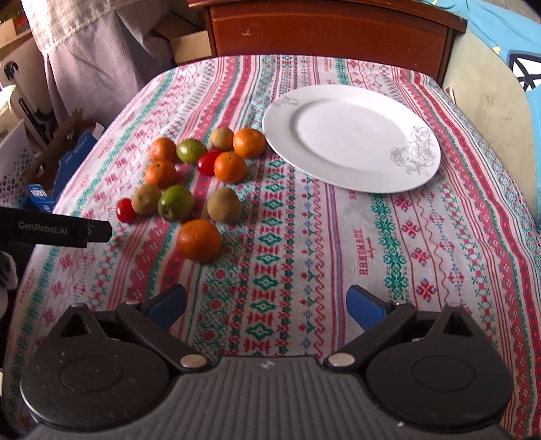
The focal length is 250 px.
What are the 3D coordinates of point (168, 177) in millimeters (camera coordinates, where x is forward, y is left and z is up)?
(224, 94, 48)

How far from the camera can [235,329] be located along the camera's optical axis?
0.499ft

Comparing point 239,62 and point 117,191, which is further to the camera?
point 239,62

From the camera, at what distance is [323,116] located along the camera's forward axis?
27.9cm

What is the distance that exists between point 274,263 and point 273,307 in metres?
0.033

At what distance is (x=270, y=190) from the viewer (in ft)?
0.721

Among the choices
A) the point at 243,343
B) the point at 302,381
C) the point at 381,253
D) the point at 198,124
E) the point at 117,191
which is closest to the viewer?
the point at 302,381

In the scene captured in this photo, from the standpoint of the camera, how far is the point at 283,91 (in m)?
0.319

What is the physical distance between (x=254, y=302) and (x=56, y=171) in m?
0.615

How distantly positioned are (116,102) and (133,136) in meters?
0.338

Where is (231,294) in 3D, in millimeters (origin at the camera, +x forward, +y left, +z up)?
(167, 24, -46)

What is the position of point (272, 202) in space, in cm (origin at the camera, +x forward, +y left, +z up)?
(21.3, -0.4, 2.1)

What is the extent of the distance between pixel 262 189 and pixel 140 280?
129 millimetres

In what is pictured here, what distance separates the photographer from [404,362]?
0.050 metres

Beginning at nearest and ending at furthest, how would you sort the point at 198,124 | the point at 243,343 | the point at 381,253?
the point at 243,343 < the point at 381,253 < the point at 198,124

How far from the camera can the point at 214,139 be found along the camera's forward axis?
24.8 centimetres

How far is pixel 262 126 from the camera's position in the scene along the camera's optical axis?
28.0 cm

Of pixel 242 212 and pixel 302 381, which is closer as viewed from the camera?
pixel 302 381

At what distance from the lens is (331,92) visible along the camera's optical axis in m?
0.302

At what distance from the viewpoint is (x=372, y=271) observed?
168mm

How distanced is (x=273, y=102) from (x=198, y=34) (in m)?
0.382

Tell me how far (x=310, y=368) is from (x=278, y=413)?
0.016 metres

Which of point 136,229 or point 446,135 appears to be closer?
point 136,229
